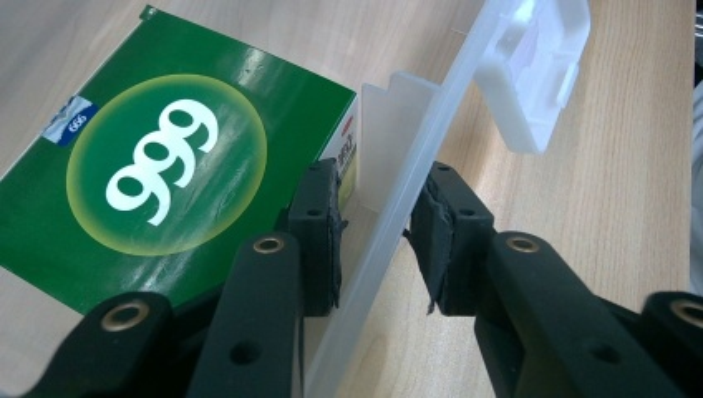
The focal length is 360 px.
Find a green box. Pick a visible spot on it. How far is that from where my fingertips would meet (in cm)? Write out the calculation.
Where the fingertips would meet: at (367, 183), depth ≈ 10.8 cm
Green box: at (155, 178), depth ≈ 9.7 cm
Forward = object depth - fingertip depth = 9.7 - 10.8 = -1.1 cm
Right of the fingertips ≈ -5.8 cm
Down from the fingertips ≈ -0.1 cm
Straight-line distance = √(forward² + right² + down²) = √((-1.1)² + (-5.8)² + (-0.1)²) = 5.9 cm
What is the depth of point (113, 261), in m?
0.090
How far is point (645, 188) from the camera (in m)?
0.180
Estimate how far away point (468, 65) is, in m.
0.090
